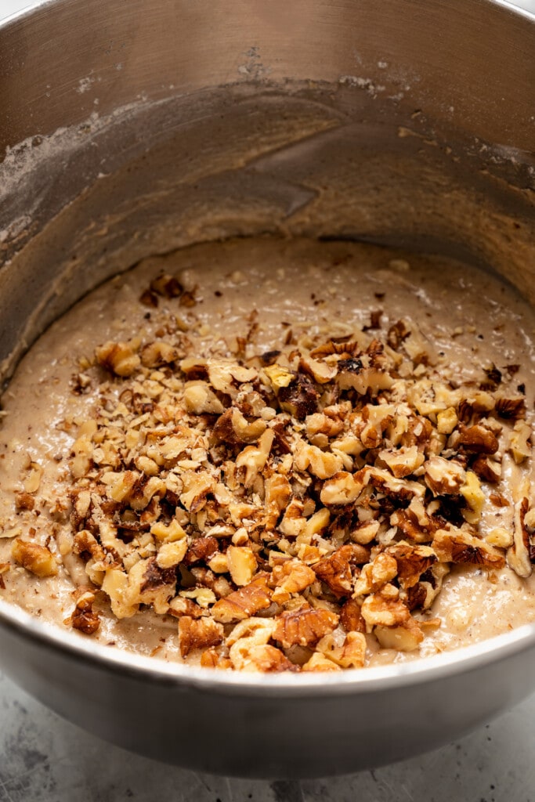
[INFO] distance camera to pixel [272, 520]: 38.8 centimeters
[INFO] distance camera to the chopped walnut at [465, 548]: 38.6 centimeters
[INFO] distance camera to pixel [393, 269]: 48.0 centimeters
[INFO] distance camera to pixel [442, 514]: 40.3 centimeters
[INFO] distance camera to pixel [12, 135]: 42.2 centimeters
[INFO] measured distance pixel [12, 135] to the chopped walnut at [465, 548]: 20.2 centimeters
